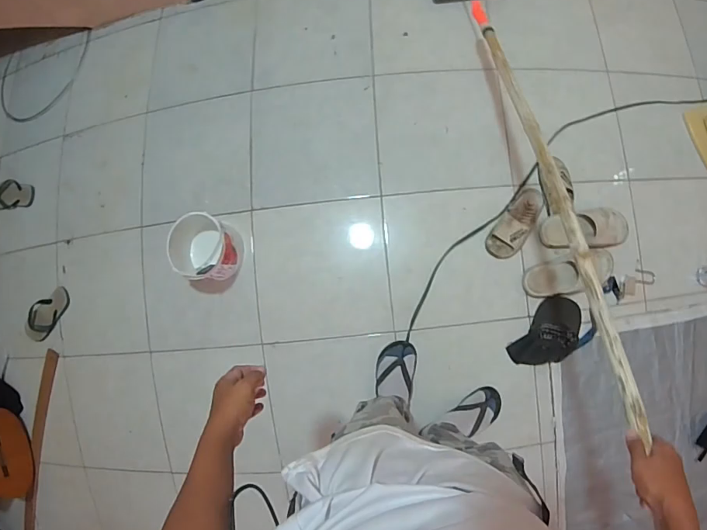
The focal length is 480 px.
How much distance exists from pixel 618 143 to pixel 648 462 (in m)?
1.228

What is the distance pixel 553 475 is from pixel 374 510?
115.6cm

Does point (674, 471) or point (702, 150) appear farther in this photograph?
point (702, 150)

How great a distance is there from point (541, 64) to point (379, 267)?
851mm

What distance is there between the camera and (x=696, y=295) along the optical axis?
127.1 centimetres

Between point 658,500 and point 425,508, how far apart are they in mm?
286

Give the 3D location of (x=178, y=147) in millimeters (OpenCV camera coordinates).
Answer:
(-590, -377, 1478)

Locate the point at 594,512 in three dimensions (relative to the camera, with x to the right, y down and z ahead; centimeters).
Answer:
(73.4, 81.1, 125.0)

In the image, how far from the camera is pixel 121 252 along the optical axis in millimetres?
1464

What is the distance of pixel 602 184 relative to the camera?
1.363 metres

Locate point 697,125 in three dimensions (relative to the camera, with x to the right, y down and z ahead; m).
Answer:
(1.172, -0.509, 1.307)

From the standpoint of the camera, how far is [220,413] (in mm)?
577

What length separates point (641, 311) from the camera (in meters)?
1.306

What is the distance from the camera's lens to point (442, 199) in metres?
1.400

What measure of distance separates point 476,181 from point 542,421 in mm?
762

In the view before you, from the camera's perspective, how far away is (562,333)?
1294 mm

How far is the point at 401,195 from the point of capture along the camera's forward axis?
1413 mm

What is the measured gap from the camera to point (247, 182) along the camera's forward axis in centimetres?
145.0

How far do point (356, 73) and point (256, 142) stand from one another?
1.255 feet
